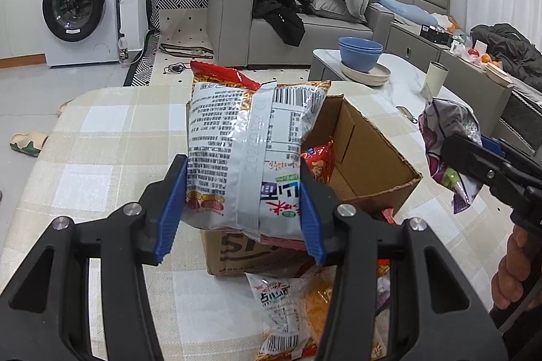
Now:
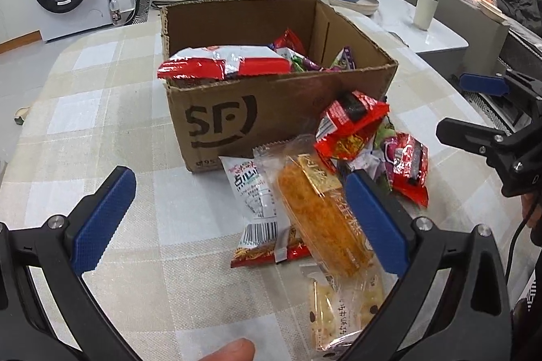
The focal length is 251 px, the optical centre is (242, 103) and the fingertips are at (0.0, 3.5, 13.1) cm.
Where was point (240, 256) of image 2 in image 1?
[262, 359]
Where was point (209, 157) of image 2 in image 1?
[233, 266]
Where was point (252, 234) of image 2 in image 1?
[275, 344]
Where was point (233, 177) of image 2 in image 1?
[258, 294]
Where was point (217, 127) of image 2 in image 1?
[249, 247]
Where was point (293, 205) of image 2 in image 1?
[316, 327]
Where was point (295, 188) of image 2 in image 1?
[320, 315]
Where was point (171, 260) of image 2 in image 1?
[193, 356]
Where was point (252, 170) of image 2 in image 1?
[279, 291]
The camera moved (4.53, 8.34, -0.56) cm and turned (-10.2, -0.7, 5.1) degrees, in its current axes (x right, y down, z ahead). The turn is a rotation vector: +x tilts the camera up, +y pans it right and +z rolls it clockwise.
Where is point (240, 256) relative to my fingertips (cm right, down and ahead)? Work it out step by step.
Match in image 1: (262, 359)
Lens distortion: too large to triangulate
Depth ≈ 19.4 cm
Right of the camera ≈ -0.1 cm
Down from the camera ≈ 13.6 cm
From the fingertips = (right, down, depth) - fingertips = (-0.1, 13.6, 19.4) - (0.0, 3.5, 13.1) = (-0.1, 10.1, 6.3) cm
Is that point where the fingertips would close? no
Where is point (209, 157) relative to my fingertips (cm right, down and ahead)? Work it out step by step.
Match in image 1: (233, 266)
Lens distortion: too large to triangulate
Depth ≈ 27.0 cm
Right of the camera = (x - centre x) * depth / focal length = (209 - 242) * 27.0 / 251 = -3.5 cm
Down from the camera = (y - centre y) * depth / focal length = (157 - 103) * 27.0 / 251 = 5.8 cm
From the fingertips = (right, down, depth) - fingertips = (-3.5, 5.8, 27.0) - (0.0, 3.5, 13.1) = (-3.5, 2.3, 13.9) cm
Is that point where the fingertips would close? no
